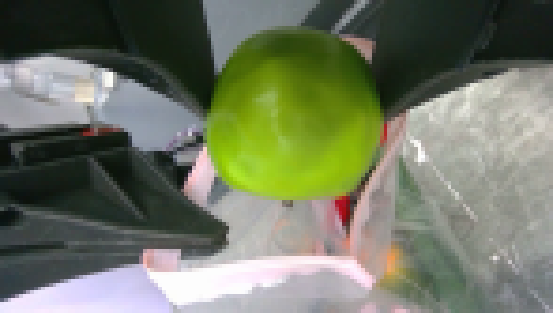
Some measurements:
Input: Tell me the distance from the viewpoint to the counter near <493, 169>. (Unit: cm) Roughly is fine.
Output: 29 centimeters
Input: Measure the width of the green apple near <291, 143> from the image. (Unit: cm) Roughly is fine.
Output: 7 centimeters
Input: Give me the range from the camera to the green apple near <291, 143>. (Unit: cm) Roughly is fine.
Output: 10 centimeters
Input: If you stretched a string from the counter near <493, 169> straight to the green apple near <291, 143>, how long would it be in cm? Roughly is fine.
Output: 29 centimeters
